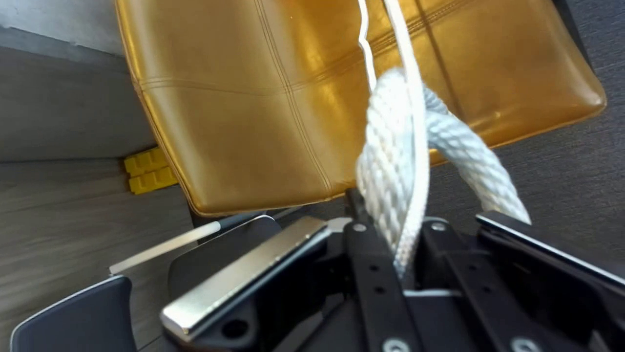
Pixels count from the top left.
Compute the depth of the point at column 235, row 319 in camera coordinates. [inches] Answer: Maybe 3.5 inches.
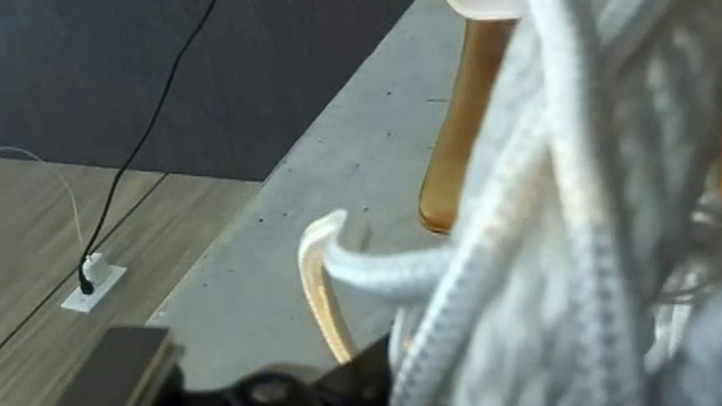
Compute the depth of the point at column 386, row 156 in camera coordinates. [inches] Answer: Maybe 38.5 inches.
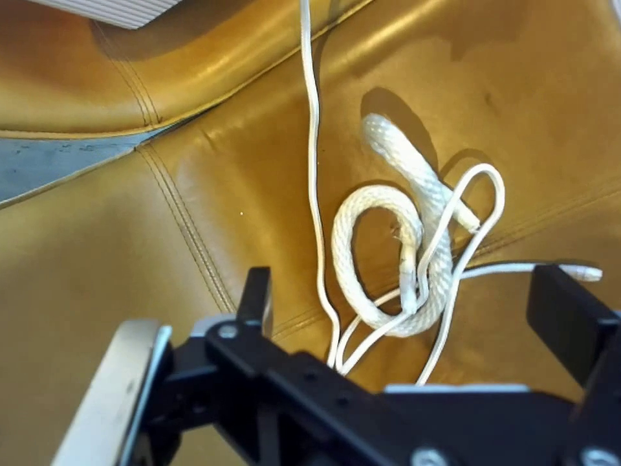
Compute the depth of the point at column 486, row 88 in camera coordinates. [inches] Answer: Maybe 14.7 inches.
